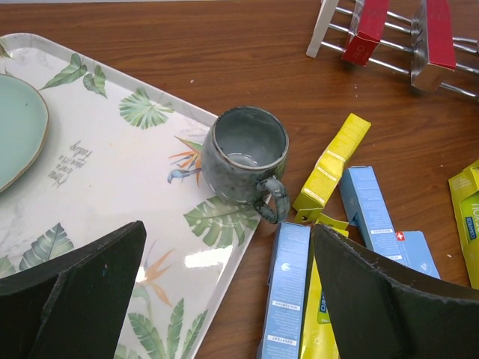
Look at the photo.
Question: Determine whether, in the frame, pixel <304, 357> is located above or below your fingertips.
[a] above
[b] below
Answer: [b]

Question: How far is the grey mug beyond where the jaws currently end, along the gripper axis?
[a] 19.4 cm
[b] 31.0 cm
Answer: [a]

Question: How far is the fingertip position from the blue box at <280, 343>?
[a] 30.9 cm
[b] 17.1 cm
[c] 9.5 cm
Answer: [b]

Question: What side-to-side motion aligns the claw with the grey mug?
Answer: right 1.3 cm

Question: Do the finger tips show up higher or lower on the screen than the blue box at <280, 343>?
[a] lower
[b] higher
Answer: [b]

